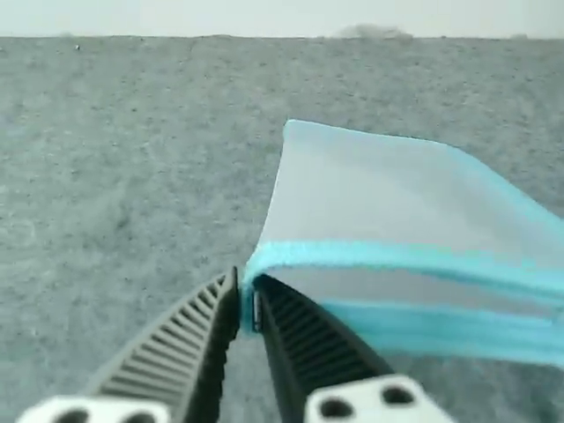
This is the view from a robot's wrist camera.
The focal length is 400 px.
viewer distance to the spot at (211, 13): 34.6 centimetres
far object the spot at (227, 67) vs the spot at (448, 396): the spot at (227, 67)
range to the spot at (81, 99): 31.0 centimetres
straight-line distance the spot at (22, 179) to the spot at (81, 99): 8.2 centimetres
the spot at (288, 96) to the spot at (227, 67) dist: 6.3 centimetres
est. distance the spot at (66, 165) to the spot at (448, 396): 26.6 centimetres
